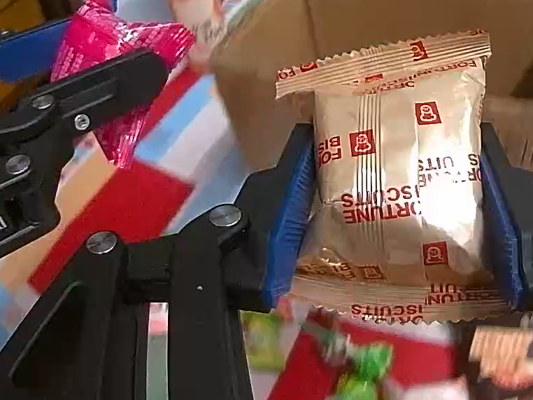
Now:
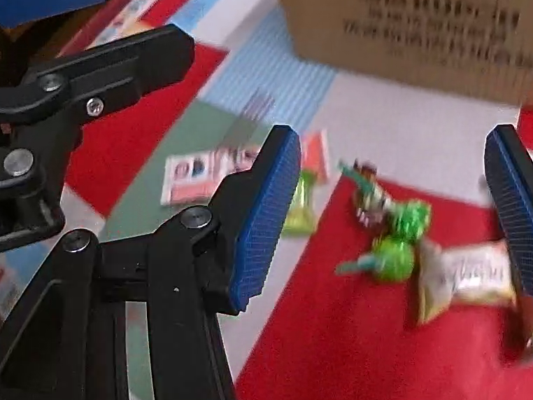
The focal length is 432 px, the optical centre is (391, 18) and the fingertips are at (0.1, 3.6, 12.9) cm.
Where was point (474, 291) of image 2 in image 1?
out of view
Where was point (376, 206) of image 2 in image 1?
[339, 353]
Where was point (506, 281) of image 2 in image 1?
out of view
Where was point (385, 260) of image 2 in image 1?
[350, 398]
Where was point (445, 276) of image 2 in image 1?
out of view
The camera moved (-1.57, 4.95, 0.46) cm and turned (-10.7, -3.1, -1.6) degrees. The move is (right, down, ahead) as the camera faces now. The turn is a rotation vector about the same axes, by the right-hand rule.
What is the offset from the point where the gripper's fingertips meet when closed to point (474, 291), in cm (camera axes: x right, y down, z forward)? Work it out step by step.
Match in image 1: out of view, so can't triangulate
Estimated depth ≈ 18.4 cm
Right of the camera ≈ 4.2 cm
Down from the camera ≈ 13.7 cm
From the fingertips = (right, down, depth) − fingertips = (4.2, 13.7, 18.4) − (0.1, 3.6, 12.9) = (4.1, 10.1, 5.5) cm
Is that point where the fingertips would close? no
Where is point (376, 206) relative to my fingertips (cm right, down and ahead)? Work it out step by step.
Match in image 1: (339, 353)
Lens distortion: too large to triangulate
Estimated depth ≈ 23.0 cm
Right of the camera ≈ -0.8 cm
Down from the camera ≈ 10.7 cm
From the fingertips = (right, down, depth) − fingertips = (-0.8, 10.7, 23.0) − (0.1, 3.6, 12.9) = (-0.9, 7.1, 10.1) cm
Is that point where the fingertips would close? no
